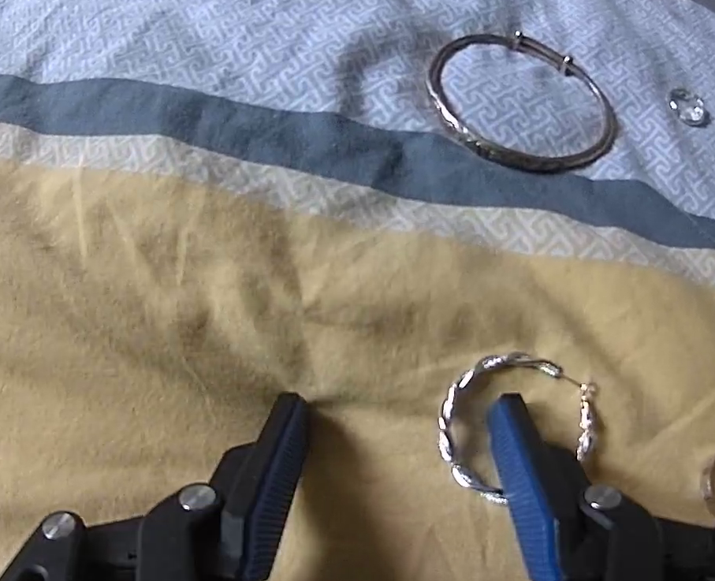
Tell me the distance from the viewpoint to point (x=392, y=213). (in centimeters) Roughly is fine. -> 13 centimeters
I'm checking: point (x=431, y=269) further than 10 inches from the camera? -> no
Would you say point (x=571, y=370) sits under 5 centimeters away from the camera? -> no
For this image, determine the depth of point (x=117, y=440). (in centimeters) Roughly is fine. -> 10 centimeters
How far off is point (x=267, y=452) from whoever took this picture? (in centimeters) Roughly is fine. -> 9 centimeters
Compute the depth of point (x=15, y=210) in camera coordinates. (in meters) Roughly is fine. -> 0.12 meters
